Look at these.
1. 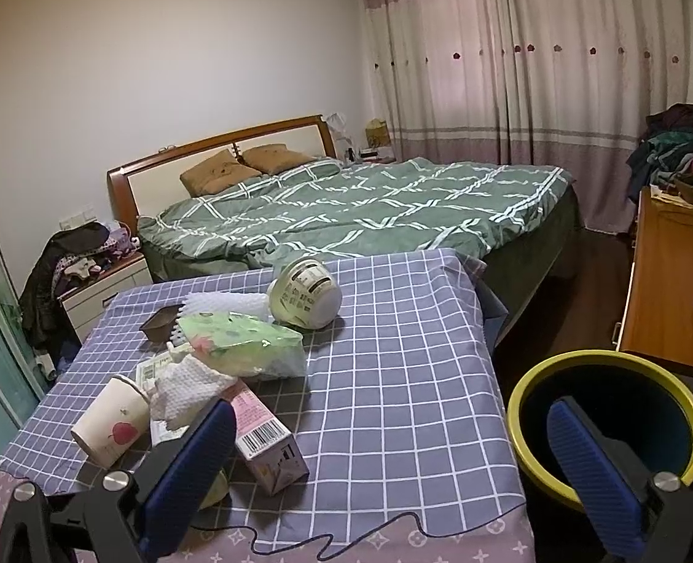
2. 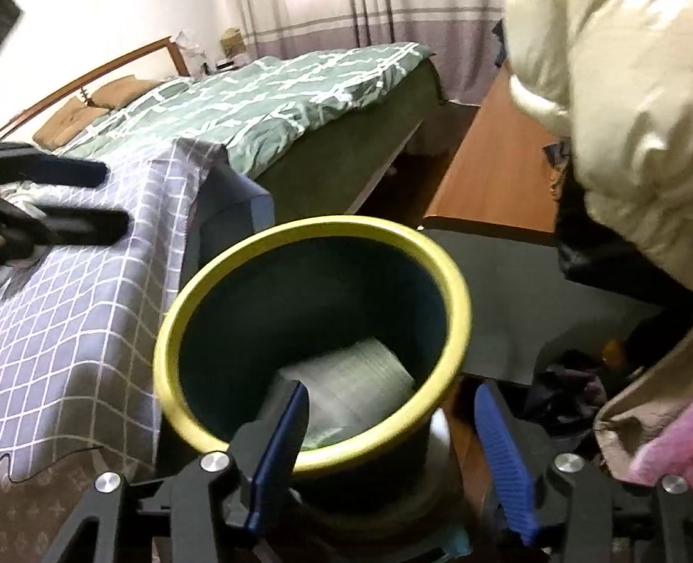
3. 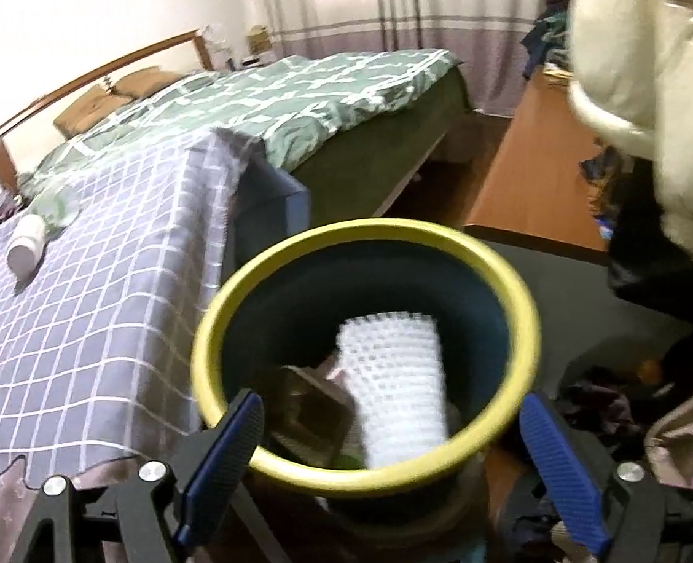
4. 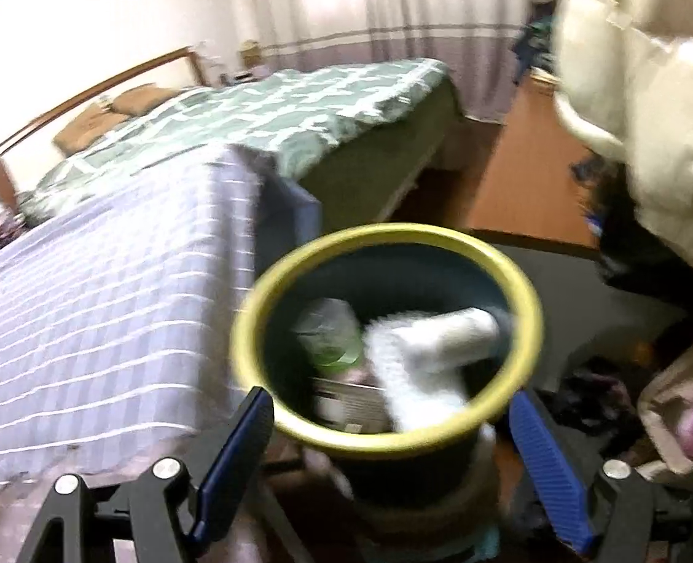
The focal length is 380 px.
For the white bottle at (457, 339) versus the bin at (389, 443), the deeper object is the white bottle.
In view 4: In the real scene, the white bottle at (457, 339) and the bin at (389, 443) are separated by 14 cm, point to point.
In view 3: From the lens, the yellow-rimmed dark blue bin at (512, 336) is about 23 cm away.
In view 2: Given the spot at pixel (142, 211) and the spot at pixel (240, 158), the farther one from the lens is the spot at pixel (240, 158).
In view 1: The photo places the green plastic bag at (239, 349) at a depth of 32 cm.
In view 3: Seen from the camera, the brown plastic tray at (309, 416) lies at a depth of 29 cm.
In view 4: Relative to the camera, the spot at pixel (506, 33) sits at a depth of 205 cm.
